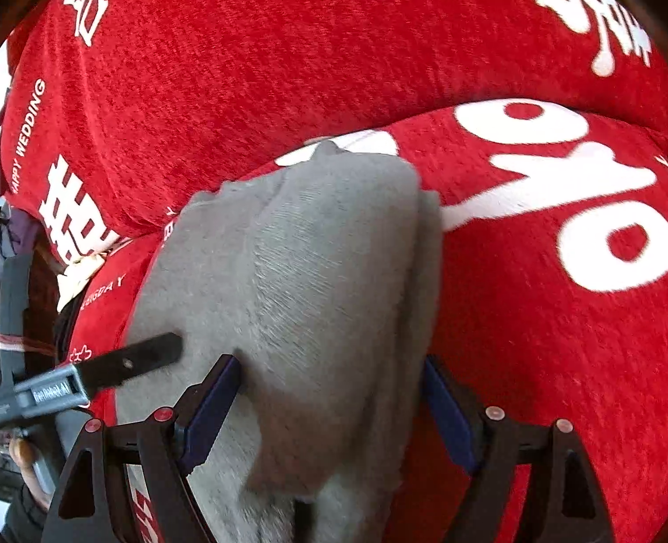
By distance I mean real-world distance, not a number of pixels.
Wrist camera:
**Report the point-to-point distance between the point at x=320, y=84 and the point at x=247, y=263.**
6.1 inches

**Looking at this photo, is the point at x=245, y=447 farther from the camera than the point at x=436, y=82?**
no

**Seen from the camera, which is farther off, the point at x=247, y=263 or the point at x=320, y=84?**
the point at x=320, y=84

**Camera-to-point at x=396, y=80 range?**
6.7 inches

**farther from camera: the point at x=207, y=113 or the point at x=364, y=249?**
the point at x=207, y=113

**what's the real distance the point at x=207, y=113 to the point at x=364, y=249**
8.2 inches

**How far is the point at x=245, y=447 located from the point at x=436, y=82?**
10.2 inches

